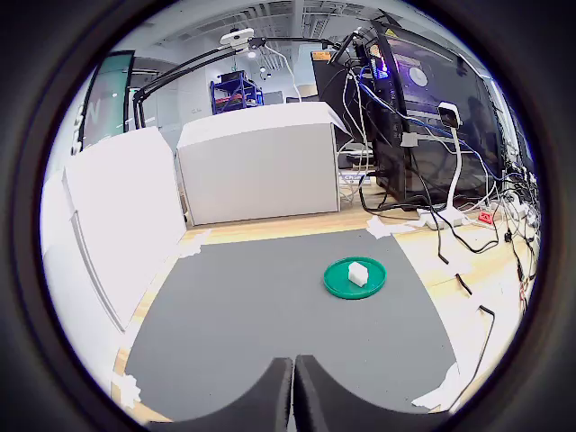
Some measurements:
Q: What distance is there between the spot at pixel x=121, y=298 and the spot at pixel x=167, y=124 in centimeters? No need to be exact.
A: 423
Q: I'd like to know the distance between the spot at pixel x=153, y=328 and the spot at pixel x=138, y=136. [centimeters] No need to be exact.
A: 34
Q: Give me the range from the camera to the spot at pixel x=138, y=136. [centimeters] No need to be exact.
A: 36
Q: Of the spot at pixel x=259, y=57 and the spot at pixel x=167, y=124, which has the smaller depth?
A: spot at pixel x=167, y=124
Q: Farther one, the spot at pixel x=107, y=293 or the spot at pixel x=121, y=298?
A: spot at pixel x=121, y=298
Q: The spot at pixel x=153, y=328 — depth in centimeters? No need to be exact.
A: 26
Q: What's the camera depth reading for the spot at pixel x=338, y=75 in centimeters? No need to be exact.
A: 56
